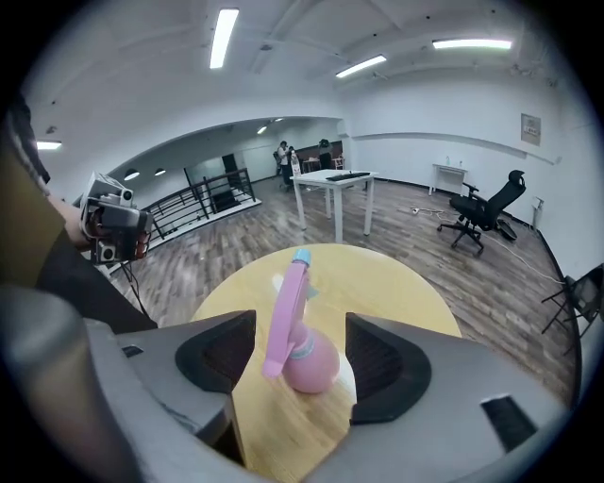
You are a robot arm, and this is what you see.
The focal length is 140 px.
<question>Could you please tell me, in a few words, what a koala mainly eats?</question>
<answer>Mainly eucalyptus leaves</answer>
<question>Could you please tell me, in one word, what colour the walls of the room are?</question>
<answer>White</answer>
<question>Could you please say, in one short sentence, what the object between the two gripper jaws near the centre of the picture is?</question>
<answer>It is a pink spray bottle.</answer>
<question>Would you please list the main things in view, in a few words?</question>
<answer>Spray bottle, round table, white table, office chair, railing, ceiling lights</answer>
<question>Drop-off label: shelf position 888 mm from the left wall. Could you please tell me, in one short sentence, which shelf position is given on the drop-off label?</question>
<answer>The shelf position is 888 mm from the left wall.</answer>
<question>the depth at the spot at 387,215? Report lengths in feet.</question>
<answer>7.5 ft.</answer>
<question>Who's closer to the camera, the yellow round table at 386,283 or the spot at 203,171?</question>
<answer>The yellow round table at 386,283.</answer>
